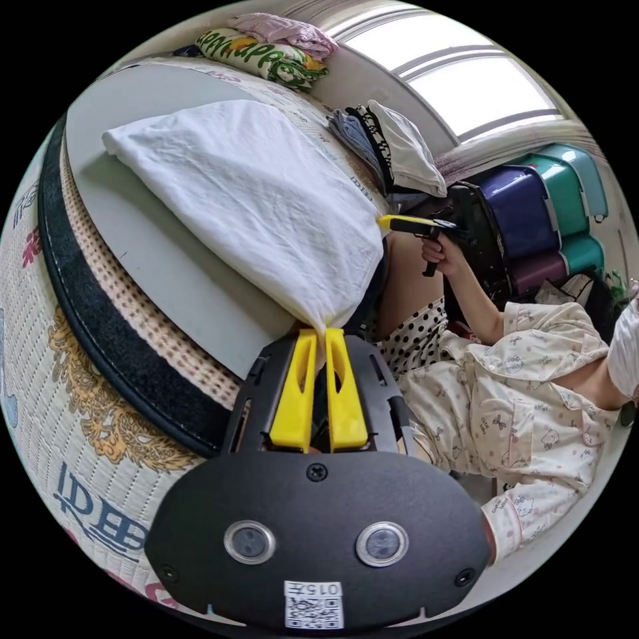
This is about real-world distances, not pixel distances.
**Question:** what is distance between point <203, 249> and point <363, 176>
**Answer:** 108.5 centimetres

**Question:** How far away from the viewer does point <248, 299> sit?
**Answer:** 28.3 centimetres

**Question:** Point <413, 285> is how far from the camera?
**Answer:** 80.5 centimetres

